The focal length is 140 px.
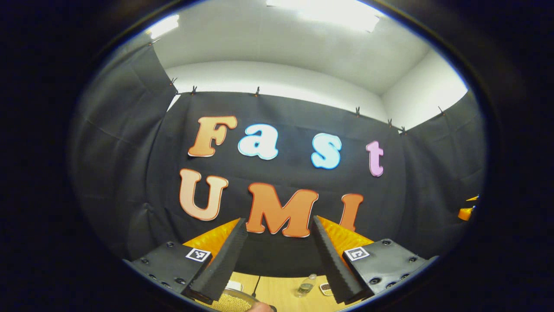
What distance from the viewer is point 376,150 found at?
1.892 ft

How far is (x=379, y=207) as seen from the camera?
482 millimetres

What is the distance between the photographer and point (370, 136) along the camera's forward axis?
1.945ft

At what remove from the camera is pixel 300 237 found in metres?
0.46

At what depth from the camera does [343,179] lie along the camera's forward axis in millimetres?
533

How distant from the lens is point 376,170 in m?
0.55

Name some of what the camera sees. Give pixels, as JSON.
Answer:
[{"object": "plastic bottle", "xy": [305, 286]}]
